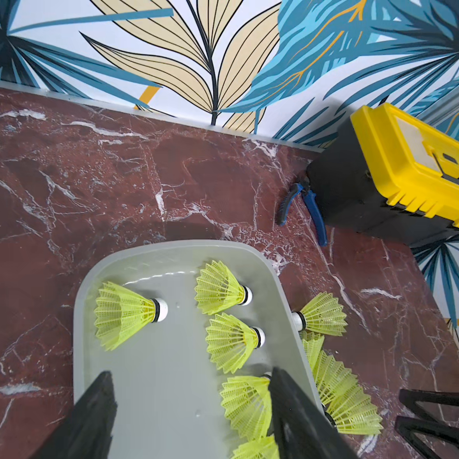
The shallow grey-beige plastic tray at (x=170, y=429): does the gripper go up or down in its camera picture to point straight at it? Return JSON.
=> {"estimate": "down"}
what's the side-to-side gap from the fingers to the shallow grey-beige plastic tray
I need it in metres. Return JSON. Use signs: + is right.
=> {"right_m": -0.023}
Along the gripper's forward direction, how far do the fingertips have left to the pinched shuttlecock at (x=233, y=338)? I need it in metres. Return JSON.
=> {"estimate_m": 0.177}
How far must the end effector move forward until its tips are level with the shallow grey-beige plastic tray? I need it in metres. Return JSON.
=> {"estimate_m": 0.103}
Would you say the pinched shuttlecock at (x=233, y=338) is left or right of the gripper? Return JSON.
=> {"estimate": "right"}
